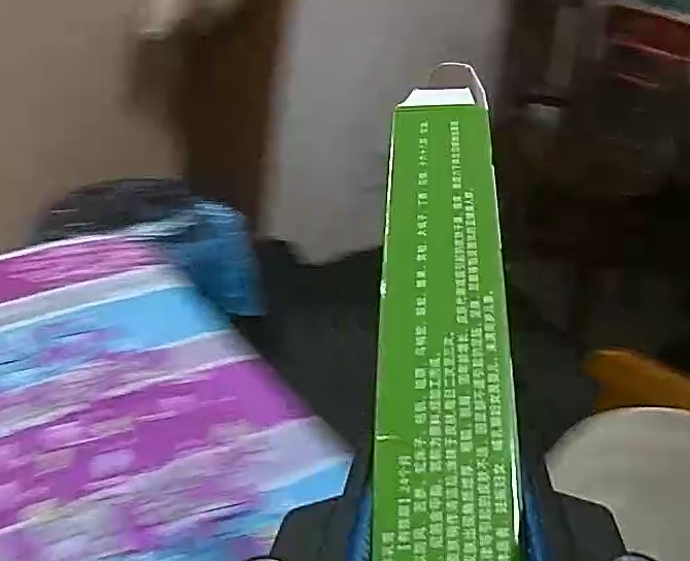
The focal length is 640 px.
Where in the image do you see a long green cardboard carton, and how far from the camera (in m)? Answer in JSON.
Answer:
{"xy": [445, 407], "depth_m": 0.110}

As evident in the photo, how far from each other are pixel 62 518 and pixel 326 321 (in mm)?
827

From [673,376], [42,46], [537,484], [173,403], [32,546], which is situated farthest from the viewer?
[42,46]

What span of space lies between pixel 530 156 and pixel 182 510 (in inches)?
56.41

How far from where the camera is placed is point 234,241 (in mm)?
1049

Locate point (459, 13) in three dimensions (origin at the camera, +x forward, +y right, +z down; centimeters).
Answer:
(136.1, 24.9, -62.2)

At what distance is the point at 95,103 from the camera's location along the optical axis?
1.216 metres

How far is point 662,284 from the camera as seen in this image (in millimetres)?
1652

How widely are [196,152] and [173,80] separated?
0.171 m

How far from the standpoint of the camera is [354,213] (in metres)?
1.457

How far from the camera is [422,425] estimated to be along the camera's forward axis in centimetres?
10.9

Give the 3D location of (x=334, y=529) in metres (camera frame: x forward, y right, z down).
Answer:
(0.092, -0.003, 0.038)

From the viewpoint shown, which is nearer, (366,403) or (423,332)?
(423,332)

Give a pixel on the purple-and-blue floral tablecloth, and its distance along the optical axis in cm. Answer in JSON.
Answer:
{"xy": [33, 387], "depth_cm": 40.7}

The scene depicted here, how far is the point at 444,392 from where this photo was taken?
11.2cm

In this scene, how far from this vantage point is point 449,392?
0.112 metres

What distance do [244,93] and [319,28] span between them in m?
0.195

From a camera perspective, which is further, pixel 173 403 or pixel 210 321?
pixel 210 321

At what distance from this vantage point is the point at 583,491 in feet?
1.481
